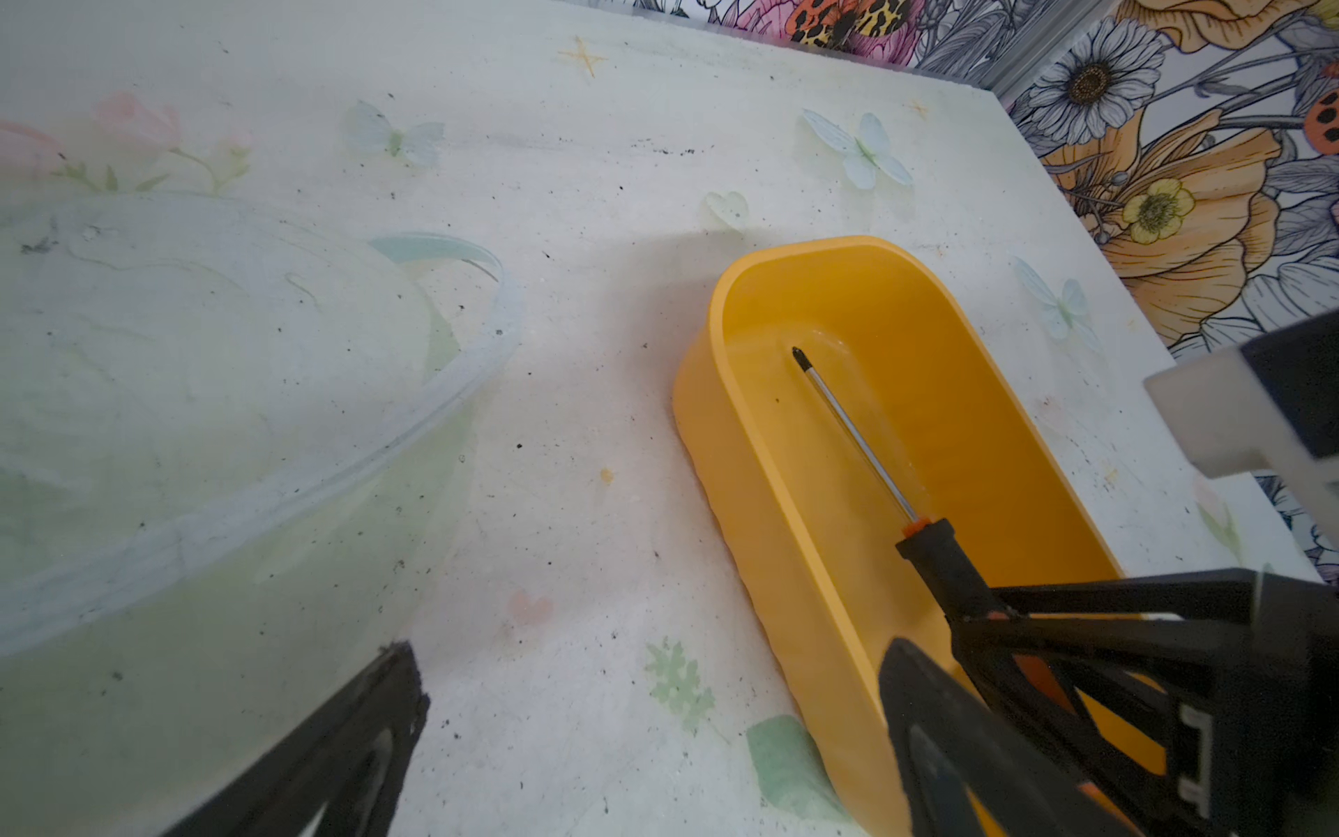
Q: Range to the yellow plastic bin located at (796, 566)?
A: 16.9 cm
